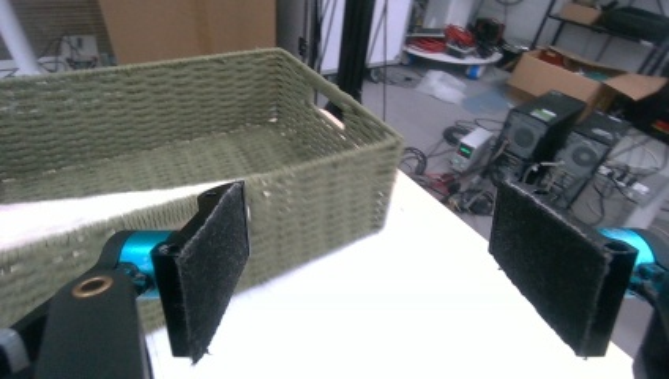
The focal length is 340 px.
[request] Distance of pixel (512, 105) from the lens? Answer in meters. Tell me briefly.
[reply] Depth: 2.33 m.
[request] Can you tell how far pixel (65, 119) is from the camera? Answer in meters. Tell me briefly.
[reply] 0.38 m.
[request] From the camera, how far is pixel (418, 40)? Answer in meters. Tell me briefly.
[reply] Approximately 2.62 m.
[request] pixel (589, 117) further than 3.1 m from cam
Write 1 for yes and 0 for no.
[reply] 0
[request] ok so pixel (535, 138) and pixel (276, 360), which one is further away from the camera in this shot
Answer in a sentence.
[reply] Pixel (535, 138) is the farther one.
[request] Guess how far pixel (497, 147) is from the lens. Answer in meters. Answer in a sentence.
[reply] It's roughly 1.50 m from the lens.
